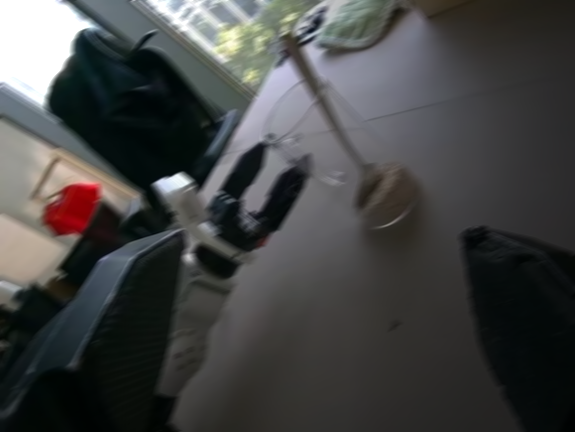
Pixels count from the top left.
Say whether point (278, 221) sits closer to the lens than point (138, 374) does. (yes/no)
No
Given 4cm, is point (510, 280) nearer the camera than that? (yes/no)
No
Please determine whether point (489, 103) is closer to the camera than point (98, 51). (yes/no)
Yes
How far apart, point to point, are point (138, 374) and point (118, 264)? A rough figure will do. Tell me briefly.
About 2cm, straight-line.
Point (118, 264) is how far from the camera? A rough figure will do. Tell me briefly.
Approximately 7cm.
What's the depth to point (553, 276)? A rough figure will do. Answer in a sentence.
It's about 7cm away.
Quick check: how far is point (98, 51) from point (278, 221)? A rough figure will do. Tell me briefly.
approx 69cm
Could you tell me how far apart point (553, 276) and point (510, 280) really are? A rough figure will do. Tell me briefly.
Around 1cm.
